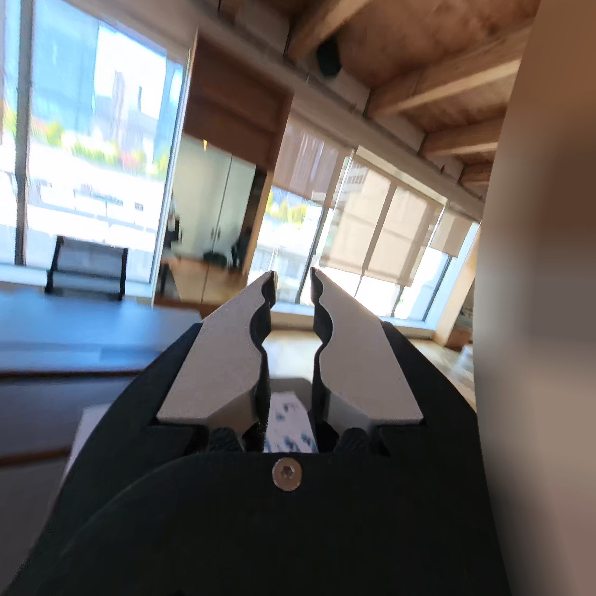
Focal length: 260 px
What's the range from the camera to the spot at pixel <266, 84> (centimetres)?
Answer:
about 261.7 cm
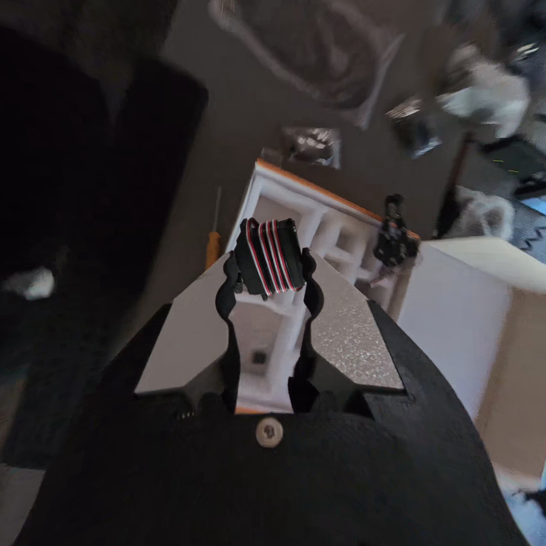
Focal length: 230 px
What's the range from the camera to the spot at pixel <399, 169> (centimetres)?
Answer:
about 45.7 cm
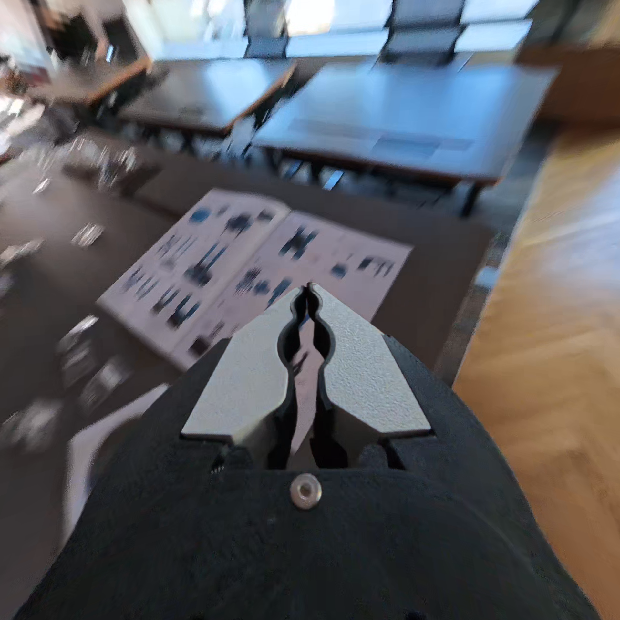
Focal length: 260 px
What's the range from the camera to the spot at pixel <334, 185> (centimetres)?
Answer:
about 198.9 cm
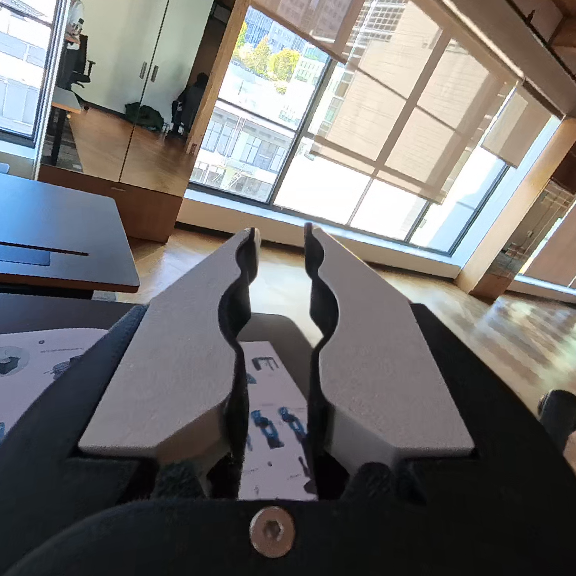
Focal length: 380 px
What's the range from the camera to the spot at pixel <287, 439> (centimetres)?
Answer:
about 44.9 cm
